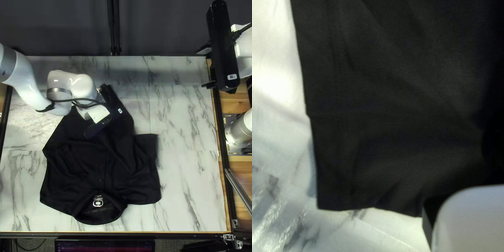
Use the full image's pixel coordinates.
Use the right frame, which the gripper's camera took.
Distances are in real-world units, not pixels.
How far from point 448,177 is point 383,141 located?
57 mm

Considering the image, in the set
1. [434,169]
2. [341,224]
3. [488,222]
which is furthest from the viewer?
[341,224]

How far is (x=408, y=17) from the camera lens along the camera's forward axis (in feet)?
0.445

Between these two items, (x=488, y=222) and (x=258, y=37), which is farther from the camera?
(x=258, y=37)

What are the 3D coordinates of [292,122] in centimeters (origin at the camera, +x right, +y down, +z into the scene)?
(-5.9, -0.2, 18.4)

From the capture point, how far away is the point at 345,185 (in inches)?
8.01

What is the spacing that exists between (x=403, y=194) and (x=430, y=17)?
0.435ft

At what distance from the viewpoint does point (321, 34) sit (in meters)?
0.148

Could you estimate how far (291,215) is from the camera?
244mm

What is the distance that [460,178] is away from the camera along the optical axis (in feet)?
0.603

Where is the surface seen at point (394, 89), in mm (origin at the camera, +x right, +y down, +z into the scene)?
(11, -23, 157)

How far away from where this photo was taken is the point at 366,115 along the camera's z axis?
6.70 inches

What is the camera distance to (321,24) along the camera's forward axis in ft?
0.477

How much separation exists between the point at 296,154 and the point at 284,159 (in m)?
0.012

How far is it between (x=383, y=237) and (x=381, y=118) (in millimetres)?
135

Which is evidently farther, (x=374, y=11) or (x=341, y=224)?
(x=341, y=224)

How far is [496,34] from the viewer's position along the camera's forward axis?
0.132m

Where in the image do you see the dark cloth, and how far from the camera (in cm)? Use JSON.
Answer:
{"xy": [398, 93], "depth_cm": 15.8}
